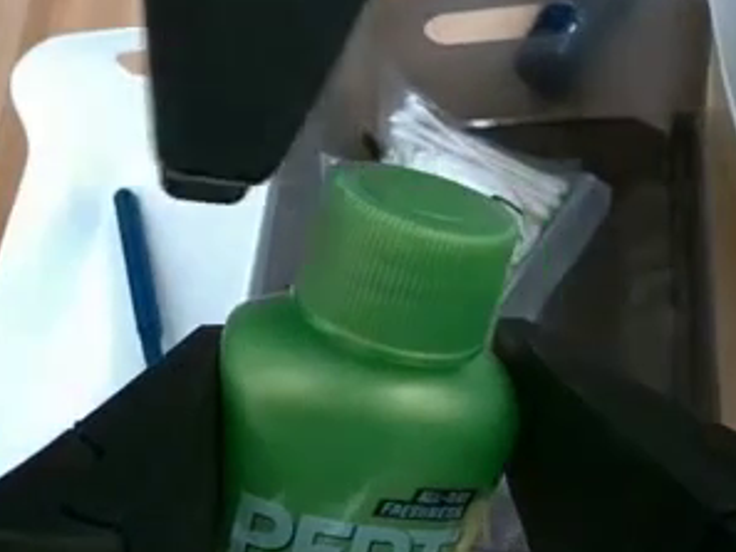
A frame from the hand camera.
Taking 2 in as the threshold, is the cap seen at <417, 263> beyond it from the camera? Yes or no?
yes
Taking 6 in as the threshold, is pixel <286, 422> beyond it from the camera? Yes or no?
no
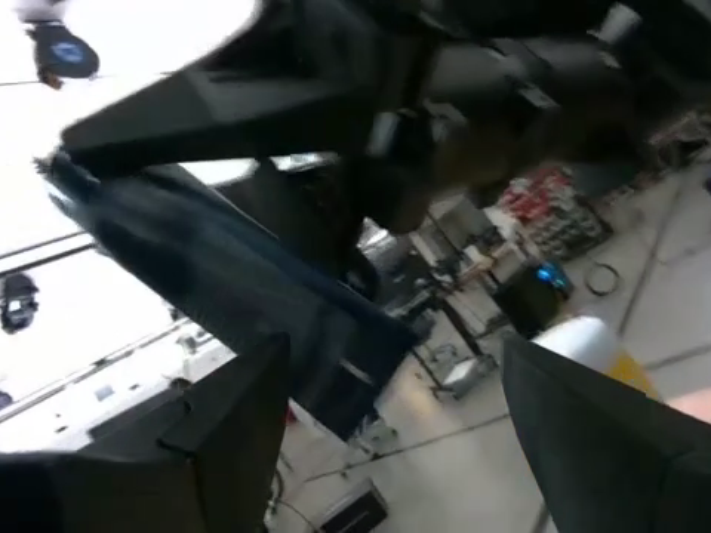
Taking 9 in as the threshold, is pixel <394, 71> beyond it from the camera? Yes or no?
no
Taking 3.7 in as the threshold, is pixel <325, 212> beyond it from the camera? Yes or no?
yes
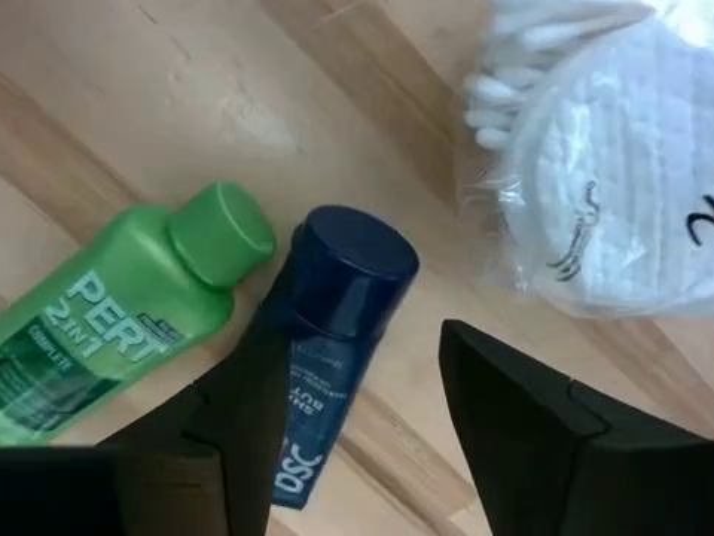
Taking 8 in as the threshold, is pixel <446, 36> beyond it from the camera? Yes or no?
no
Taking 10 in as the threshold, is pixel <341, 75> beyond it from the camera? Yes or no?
no
